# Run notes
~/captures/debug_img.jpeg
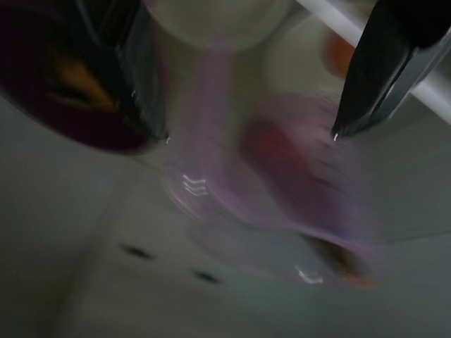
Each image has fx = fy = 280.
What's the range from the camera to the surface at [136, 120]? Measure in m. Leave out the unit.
0.090

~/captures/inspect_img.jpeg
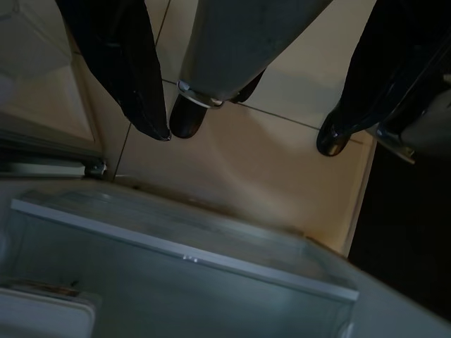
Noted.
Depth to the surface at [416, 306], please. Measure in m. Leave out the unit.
0.282

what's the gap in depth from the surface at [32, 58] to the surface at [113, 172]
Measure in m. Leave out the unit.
0.356

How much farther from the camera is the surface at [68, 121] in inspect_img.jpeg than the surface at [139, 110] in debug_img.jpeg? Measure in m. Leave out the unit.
0.383

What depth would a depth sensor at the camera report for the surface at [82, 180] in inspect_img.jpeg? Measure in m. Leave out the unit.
0.510

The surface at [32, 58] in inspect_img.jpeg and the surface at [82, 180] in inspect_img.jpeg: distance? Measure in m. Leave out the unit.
0.297

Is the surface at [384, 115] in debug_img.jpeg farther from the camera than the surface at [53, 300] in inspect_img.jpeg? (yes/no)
No.

